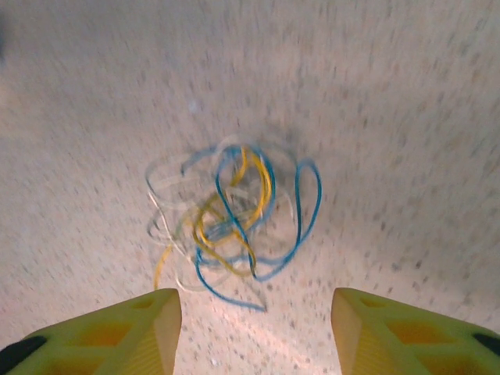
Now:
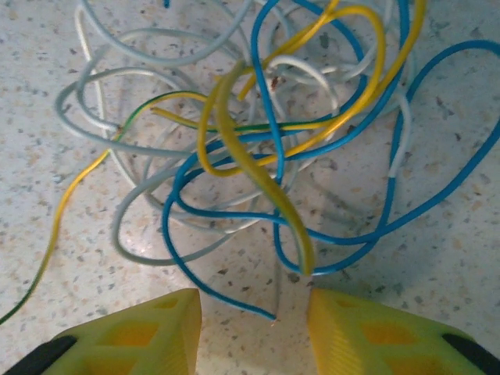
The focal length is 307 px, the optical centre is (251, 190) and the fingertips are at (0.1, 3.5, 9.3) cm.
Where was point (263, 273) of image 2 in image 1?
[255, 289]
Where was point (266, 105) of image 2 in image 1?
[228, 210]
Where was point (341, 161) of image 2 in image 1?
[277, 222]
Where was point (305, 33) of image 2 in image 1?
[236, 176]
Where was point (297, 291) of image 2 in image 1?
[272, 294]
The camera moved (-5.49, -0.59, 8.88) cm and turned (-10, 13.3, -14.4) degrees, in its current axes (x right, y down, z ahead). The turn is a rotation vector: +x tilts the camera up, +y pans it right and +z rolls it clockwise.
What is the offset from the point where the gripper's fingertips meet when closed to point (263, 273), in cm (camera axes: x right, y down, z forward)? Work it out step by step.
Match in image 1: (255, 289)
Lens distortion: small
Without the rotation = (255, 289) rotated by (10, -13.3, 14.4) degrees = (166, 224)
Disparity in x = 166 − 263 = -97 px
Pixels from centre = 166 − 251 = -85 px
Depth = (focal length × move right − pixels from centre × move ahead) / disparity = (307 × (-5.49) − (-85) × 8.88) / (-97) = (-1685.43 − (-754.8)) / (-97) = -930.63 / (-97) = 9.6 cm
Right of the camera = (x − centre x) × depth / focal length = (263 − 251) × 9.6 / 307 = 0.4 cm
Down from the camera = (y − centre y) × depth / focal length = (273 − 190) × 9.6 / 307 = 2.6 cm
From the fingertips = (right, down, depth) − fingertips = (0.4, 2.6, 9.6) − (0.1, 3.5, 9.3) = (0.3, -0.9, 0.3) cm
Between the fingers? maybe
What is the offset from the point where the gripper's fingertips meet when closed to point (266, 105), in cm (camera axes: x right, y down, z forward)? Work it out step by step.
Match in image 1: (228, 210)
Lens distortion: small
Without the rotation = (228, 210) rotated by (10, -13.3, 14.4) degrees = (156, 140)
Disparity in x = 156 − 266 = -110 px
Pixels from centre = 156 − 251 = -95 px
Depth = (focal length × move right − pixels from centre × move ahead) / disparity = (307 × (-5.49) − (-95) × 8.88) / (-110) = (-1685.43 − (-843.6)) / (-110) = -841.83 / (-110) = 7.7 cm
Right of the camera = (x − centre x) × depth / focal length = (266 − 251) × 7.7 / 307 = 0.4 cm
Down from the camera = (y − centre y) × depth / focal length = (105 − 190) × 7.7 / 307 = -2.1 cm
From the fingertips = (right, down, depth) − fingertips = (0.4, -2.1, 7.7) − (0.1, 3.5, 9.3) = (0.3, -5.6, -1.6) cm
Between the fingers? no
